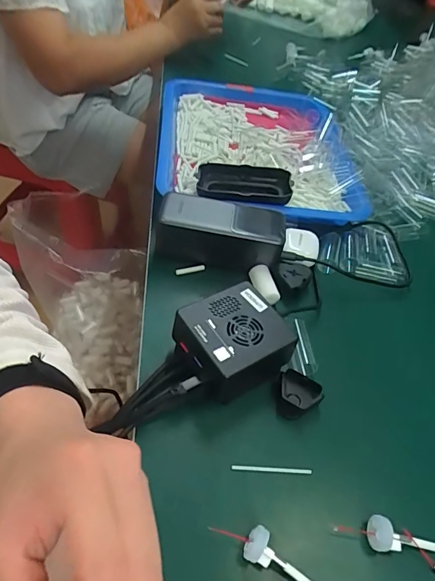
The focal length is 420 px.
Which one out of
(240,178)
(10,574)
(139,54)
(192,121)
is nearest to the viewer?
(10,574)

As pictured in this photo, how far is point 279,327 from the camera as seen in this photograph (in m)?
0.342

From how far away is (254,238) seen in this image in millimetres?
417

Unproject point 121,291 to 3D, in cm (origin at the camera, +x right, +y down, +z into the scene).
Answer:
(-24.5, 0.2, 106.5)

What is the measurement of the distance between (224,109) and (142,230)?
882mm

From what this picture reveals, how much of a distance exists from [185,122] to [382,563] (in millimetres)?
562

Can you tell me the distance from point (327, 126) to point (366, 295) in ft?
1.046

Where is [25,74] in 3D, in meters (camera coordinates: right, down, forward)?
(-0.357, -0.401, 0.778)

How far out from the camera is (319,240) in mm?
478

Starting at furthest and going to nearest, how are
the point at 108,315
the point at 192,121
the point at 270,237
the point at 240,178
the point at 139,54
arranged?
the point at 108,315 → the point at 139,54 → the point at 192,121 → the point at 240,178 → the point at 270,237

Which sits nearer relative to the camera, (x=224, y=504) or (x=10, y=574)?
(x=10, y=574)

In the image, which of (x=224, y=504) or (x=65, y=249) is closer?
(x=224, y=504)

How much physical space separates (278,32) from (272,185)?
2.171 feet

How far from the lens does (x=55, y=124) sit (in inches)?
32.49

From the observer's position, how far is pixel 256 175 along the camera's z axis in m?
0.506

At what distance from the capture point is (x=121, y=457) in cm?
17.8

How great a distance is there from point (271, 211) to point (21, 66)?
600 mm

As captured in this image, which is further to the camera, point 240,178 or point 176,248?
point 240,178

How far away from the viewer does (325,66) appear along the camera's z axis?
0.809m

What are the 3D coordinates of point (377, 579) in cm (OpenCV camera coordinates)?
(10.5, 18.8, 27.3)

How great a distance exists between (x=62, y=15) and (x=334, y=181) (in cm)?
51.1

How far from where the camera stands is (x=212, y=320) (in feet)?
1.107

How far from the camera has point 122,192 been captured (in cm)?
143.5
